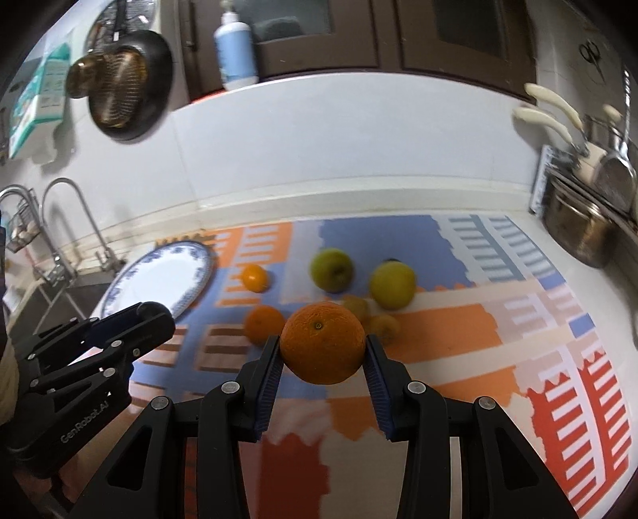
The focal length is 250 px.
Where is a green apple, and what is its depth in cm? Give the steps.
Location: (331, 267)
Opposite edges: (312, 260), (352, 280)
Span in the image = sqrt((352 - 312)^2 + (280 - 260)^2) = 45 px
Real span: about 4.7 cm
Depth = focal length * real span / span in the image = 250 * 4.7 / 45 = 26.1 cm
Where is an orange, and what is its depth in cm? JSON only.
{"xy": [322, 345], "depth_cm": 9.6}
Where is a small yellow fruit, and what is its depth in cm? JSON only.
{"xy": [357, 305], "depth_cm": 23.3}
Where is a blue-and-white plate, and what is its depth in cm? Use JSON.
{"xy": [174, 272], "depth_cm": 33.7}
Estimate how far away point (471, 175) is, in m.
0.379
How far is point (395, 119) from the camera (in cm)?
32.6
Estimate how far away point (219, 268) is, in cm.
33.7
